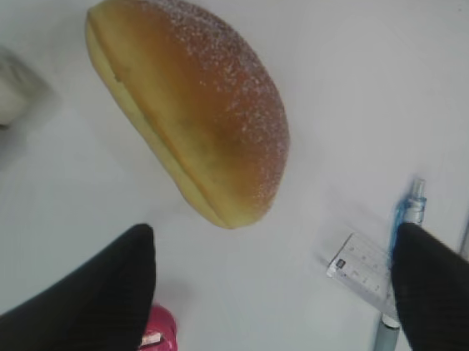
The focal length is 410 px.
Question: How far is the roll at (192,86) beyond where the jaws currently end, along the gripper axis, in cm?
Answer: 4.9

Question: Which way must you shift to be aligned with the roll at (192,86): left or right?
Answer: left

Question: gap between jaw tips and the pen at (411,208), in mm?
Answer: 155

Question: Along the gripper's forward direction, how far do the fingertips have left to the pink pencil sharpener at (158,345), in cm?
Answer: 5.8

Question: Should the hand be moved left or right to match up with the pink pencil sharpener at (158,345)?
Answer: left

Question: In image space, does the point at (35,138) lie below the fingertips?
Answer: no

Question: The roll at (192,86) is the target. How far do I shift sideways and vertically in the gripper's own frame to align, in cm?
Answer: 3.1 left / 3.9 up

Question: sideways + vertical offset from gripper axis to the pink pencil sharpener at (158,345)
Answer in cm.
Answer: 5.8 left / 9.8 down

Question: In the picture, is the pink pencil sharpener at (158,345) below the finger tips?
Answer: yes

